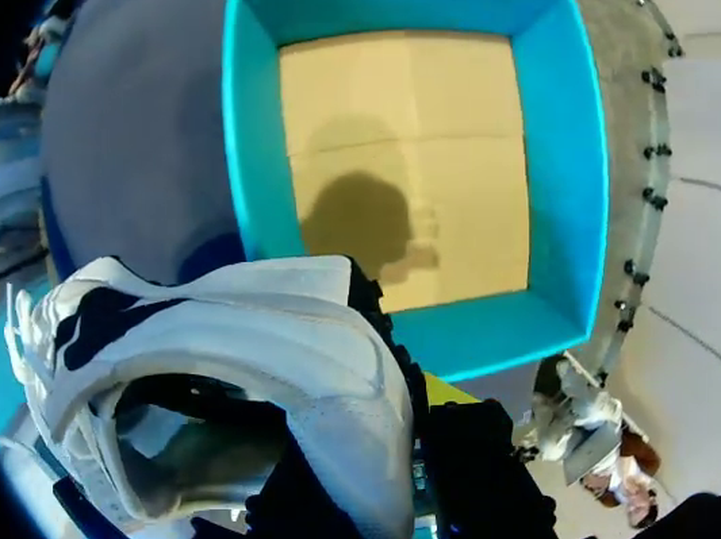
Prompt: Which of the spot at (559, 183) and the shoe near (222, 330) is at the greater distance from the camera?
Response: The spot at (559, 183).

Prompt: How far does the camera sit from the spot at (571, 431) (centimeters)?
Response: 89.2 centimeters.

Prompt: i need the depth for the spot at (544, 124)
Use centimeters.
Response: 23.4 centimeters.

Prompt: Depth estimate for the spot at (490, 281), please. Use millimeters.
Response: 343 millimeters.

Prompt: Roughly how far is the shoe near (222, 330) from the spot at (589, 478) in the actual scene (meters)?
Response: 1.798 meters.

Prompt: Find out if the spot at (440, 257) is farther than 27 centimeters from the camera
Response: Yes.

